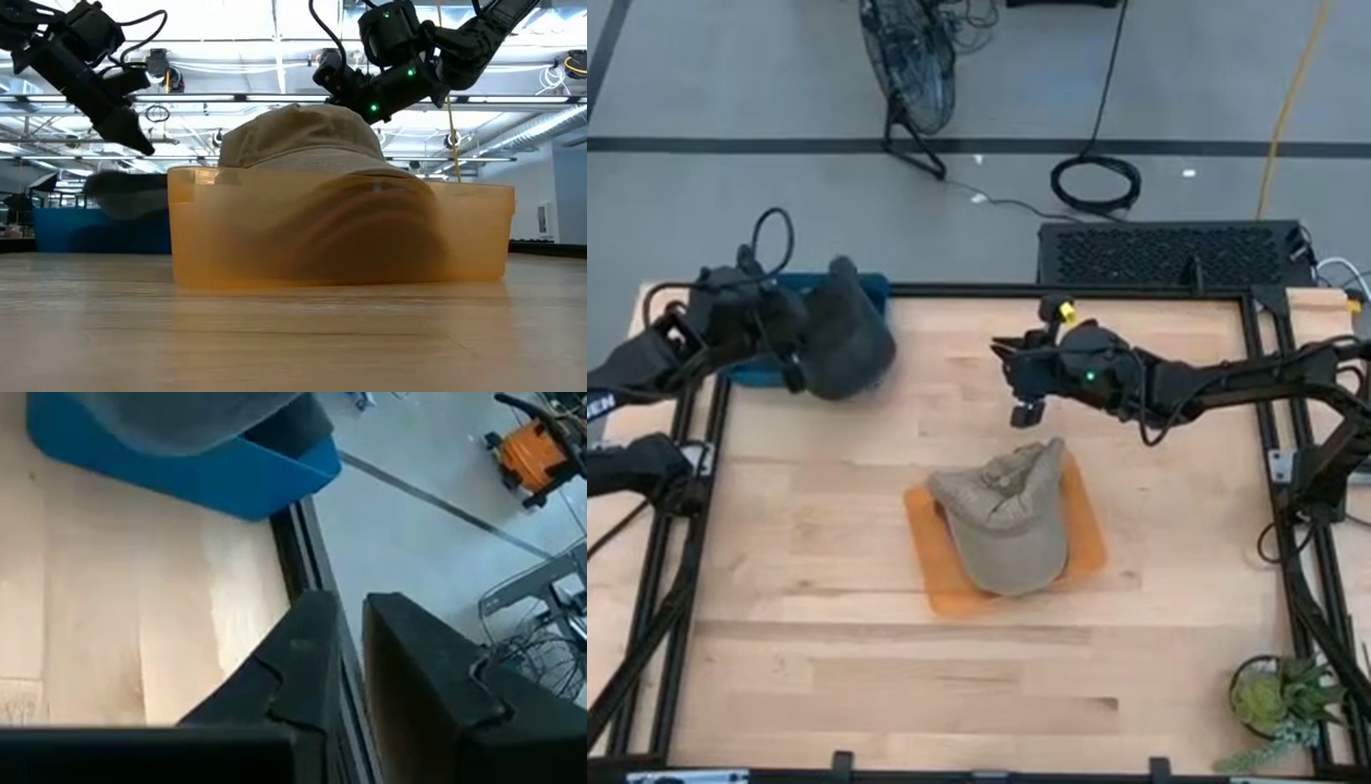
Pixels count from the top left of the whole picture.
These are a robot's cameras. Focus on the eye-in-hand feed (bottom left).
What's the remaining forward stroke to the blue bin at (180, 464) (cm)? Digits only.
22.5
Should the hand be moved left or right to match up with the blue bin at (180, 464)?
left
